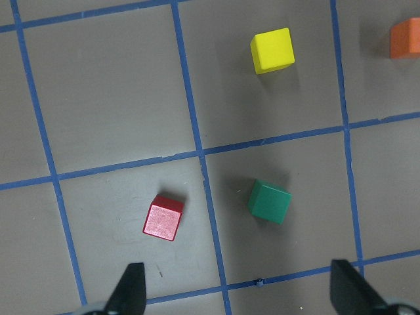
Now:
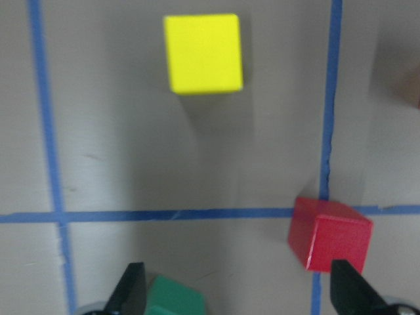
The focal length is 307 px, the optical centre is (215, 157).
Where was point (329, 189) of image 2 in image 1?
[347, 113]
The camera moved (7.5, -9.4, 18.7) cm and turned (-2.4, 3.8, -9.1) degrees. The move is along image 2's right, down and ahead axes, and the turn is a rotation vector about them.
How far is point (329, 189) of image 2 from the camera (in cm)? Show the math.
Match in image 1: (347, 113)
Lens distortion: small
Without the rotation = (347, 113) rotated by (2.4, -3.8, 9.1) degrees = (330, 121)
Disparity in y = 121 - 189 = -68 px
Pixels from centre = 121 - 157 = -36 px
Depth = (focal length · move down - pixels from centre · move ahead) / disparity = (307 · (-9.4) - (-36) · 18.7) / (-68) = (-2885.8 - (-673.2)) / (-68) = -2212.6 / (-68) = 32.5 cm
